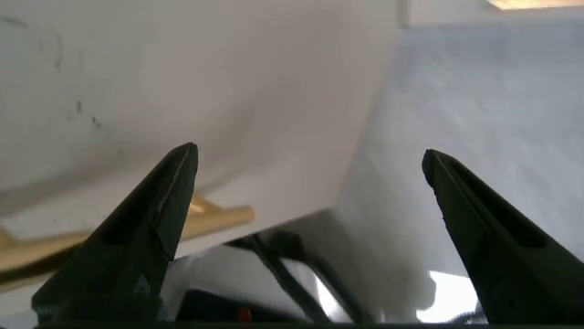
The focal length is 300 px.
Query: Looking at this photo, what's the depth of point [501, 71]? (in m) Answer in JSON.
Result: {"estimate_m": 0.616}
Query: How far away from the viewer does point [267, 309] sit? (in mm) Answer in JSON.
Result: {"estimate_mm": 516}
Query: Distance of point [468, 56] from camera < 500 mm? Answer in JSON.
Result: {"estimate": false}
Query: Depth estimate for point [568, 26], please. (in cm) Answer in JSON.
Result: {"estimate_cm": 58.5}
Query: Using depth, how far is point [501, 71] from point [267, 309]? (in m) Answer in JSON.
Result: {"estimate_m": 0.658}
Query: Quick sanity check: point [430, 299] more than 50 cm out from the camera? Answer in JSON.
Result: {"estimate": true}
